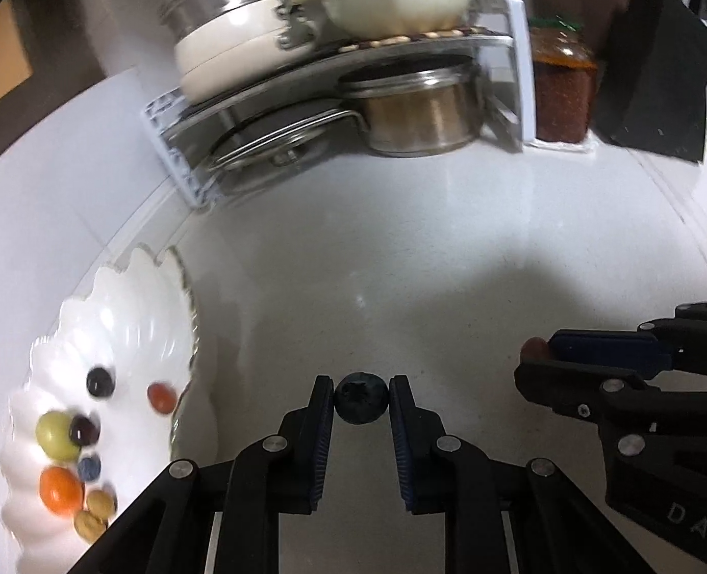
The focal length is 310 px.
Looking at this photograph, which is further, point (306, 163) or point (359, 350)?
point (306, 163)

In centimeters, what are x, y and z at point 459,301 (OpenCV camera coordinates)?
(6.3, 0.8, 17.8)

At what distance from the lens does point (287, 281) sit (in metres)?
0.235

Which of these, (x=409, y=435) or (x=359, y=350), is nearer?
(x=409, y=435)

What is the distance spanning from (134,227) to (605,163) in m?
0.556

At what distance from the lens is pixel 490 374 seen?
0.468ft

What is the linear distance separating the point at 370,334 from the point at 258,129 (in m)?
0.409

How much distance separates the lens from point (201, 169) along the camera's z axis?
0.361 metres

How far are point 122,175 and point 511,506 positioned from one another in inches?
18.16

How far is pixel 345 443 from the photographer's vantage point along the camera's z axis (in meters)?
0.141

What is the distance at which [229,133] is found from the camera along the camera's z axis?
0.421 meters

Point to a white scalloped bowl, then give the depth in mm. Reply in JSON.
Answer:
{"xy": [125, 316], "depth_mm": 221}

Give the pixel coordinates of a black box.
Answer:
(655, 71)

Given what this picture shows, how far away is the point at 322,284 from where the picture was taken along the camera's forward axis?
22.1 centimetres

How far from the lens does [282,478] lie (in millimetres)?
67

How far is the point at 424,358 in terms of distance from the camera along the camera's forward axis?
0.527 feet

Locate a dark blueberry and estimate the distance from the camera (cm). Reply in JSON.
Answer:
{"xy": [361, 398], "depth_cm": 11.4}

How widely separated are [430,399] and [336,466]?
0.057m

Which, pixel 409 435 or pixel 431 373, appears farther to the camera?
pixel 431 373

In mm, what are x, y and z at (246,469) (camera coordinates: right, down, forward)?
(-27, 44, 64)
